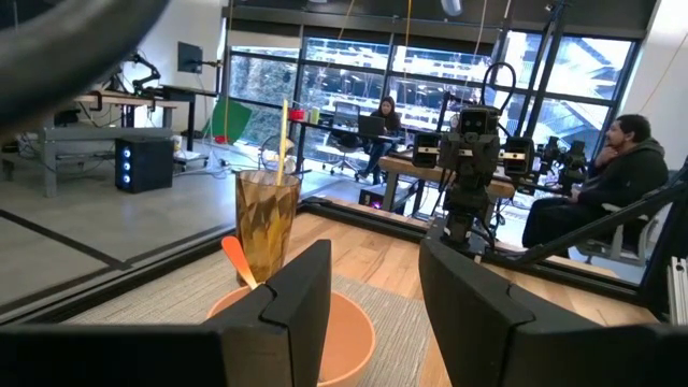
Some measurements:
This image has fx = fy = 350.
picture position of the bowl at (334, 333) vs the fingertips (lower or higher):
lower
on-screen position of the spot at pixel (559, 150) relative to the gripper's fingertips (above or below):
above
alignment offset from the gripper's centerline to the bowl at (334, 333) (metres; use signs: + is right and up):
[-0.022, -0.188]
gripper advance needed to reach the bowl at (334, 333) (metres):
0.180
